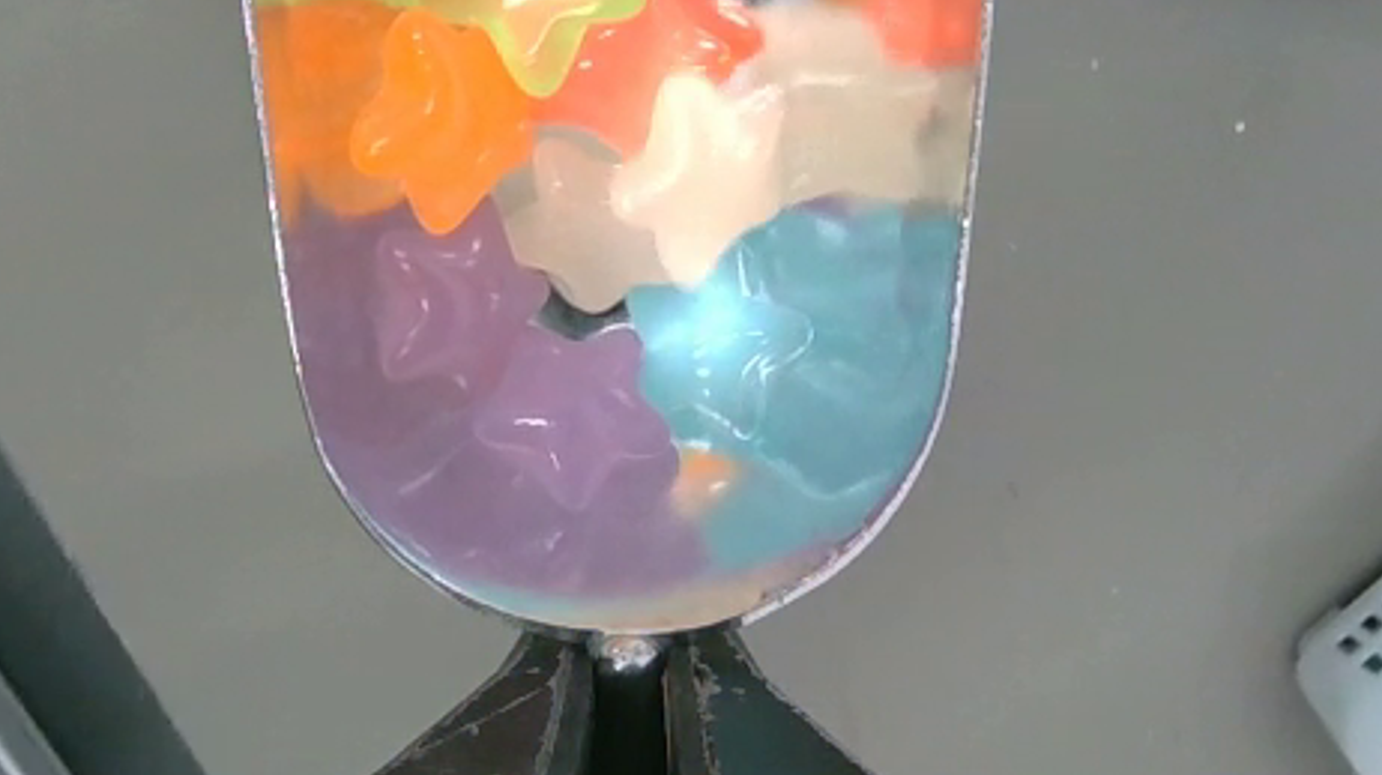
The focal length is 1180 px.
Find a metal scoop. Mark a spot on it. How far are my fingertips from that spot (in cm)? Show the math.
Where the fingertips would meet: at (640, 606), depth ≈ 14.9 cm
Metal scoop: at (620, 4), depth ≈ 9.7 cm
Forward = object depth − fingertip depth = 9.7 − 14.9 = -5.2 cm
Right of the fingertips ≈ 0.0 cm
Down from the fingertips ≈ -5.7 cm
Straight-line distance = √(forward² + right² + down²) = √((-5.2)² + 0.0² + (-5.7)²) = 7.7 cm
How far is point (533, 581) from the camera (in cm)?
11.0
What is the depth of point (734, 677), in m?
0.108
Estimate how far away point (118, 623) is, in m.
0.298
